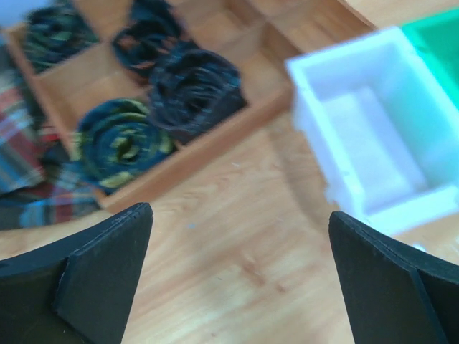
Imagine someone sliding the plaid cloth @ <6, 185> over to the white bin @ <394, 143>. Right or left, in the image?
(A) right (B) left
A
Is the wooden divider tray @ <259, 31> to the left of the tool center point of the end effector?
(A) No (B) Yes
A
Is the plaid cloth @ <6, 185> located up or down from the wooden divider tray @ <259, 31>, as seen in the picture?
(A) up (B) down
B
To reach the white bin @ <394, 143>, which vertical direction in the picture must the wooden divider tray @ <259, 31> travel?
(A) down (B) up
A
